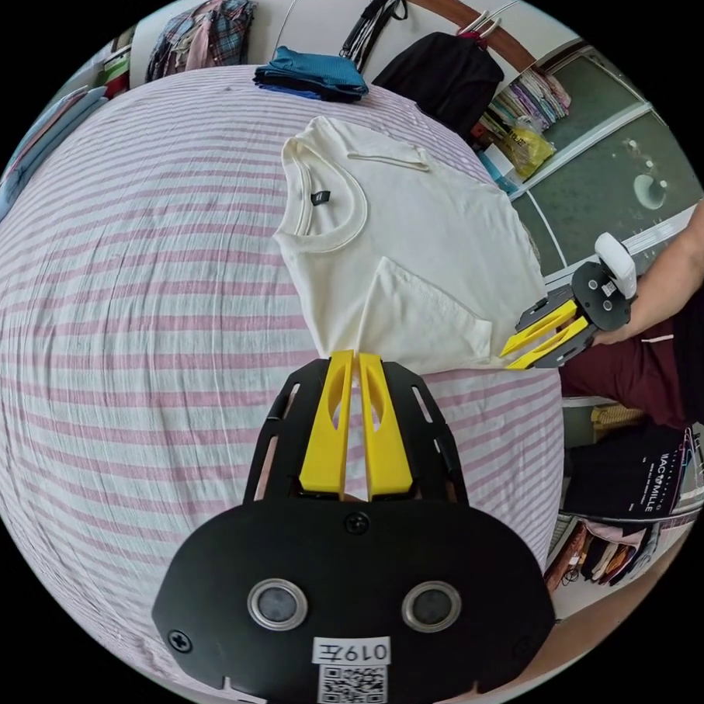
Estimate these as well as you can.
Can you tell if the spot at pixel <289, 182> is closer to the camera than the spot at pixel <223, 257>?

No

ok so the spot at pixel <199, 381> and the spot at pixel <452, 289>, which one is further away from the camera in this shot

The spot at pixel <452, 289>

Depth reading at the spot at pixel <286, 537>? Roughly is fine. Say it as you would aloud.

Four centimetres

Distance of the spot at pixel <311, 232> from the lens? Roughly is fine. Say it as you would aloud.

Twenty-four centimetres

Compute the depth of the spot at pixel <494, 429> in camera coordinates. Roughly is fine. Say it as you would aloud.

Thirty-one centimetres

